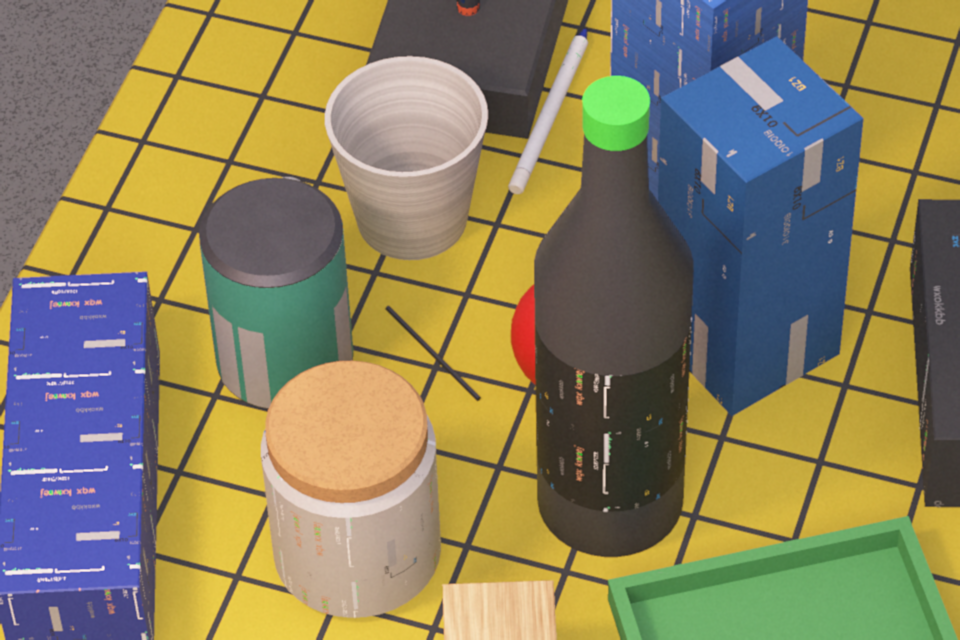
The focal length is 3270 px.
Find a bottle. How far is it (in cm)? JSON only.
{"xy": [612, 343], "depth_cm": 153.4}
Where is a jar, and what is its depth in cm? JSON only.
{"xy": [351, 489], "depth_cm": 156.4}
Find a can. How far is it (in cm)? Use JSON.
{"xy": [274, 285], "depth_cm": 165.0}
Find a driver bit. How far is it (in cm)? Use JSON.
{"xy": [432, 353], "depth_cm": 175.3}
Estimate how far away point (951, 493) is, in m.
1.674
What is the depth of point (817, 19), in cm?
190.8
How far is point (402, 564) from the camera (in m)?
1.620
